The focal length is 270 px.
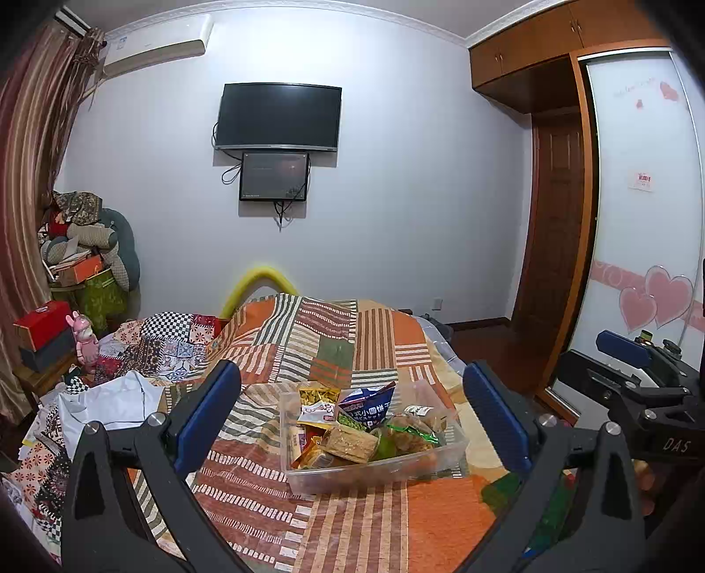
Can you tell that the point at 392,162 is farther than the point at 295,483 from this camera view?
Yes

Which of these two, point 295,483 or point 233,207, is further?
point 233,207

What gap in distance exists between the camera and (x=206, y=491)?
0.254 meters

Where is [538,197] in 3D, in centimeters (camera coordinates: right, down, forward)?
(156.0, -73.6, 181.2)

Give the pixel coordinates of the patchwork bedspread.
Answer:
(335, 335)

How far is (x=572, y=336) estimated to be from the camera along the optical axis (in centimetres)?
105.2

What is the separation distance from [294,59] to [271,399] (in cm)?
181.4

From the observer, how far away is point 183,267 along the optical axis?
1.445m

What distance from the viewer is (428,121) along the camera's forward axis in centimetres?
157.6

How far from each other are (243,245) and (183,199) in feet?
1.599

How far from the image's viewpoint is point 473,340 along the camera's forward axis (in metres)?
2.008

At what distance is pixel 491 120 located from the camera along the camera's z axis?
1.686 meters

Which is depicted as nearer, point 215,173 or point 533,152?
point 215,173

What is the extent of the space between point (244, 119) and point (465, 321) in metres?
2.228

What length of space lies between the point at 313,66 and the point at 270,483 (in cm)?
192.7

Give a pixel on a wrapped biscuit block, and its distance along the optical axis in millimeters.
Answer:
[351, 443], 274 millimeters

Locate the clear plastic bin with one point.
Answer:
[353,478]

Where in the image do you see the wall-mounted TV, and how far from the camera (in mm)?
(279, 117), 1287 mm

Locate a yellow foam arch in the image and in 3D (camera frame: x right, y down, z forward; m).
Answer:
(258,273), at (-0.569, -0.072, 1.565)

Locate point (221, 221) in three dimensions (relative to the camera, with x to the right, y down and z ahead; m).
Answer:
(-0.779, -0.376, 1.442)

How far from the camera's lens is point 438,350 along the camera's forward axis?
0.800 meters

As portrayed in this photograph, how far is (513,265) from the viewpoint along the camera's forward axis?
2.142 metres

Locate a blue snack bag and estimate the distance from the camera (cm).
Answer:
(368,403), 37.6 cm
